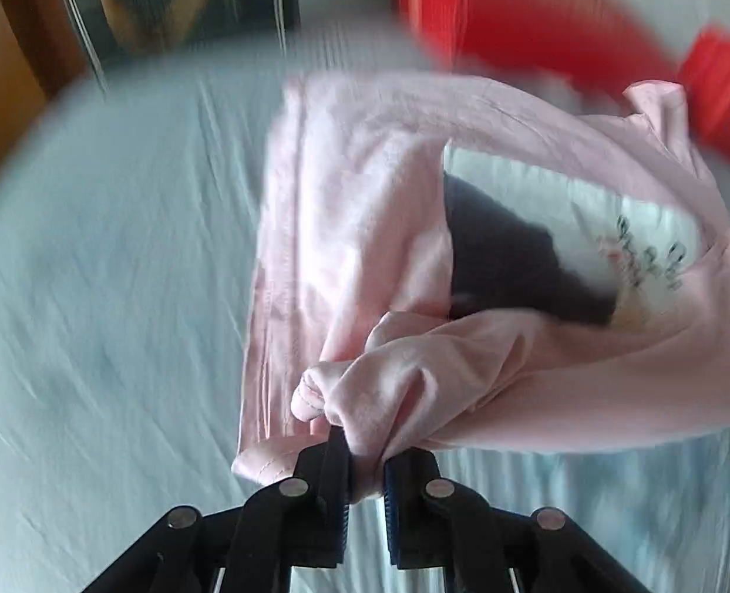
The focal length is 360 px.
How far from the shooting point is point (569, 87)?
307 mm

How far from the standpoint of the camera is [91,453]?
0.16m

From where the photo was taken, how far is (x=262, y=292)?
21.3 centimetres

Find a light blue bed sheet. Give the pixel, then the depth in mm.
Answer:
(99, 281), 209 mm

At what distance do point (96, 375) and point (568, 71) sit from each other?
500mm

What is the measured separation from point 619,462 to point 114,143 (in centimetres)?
50.7

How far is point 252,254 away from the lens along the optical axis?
224mm

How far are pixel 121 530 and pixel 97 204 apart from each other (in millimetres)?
252

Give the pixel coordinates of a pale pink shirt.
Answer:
(363, 235)

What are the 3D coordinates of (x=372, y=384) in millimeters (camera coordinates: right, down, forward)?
(2, 24, 98)

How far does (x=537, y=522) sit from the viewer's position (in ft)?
0.19

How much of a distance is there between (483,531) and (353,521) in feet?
0.44

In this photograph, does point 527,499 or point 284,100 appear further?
point 284,100

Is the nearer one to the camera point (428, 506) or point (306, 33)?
point (428, 506)

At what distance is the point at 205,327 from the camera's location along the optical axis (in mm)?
200

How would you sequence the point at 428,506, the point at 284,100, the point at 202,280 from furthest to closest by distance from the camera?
1. the point at 284,100
2. the point at 202,280
3. the point at 428,506

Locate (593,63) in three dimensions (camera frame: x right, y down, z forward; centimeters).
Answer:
(24.5, -26.0, 27.2)

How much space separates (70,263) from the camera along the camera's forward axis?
0.702ft

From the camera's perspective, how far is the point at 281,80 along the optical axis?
0.31 metres
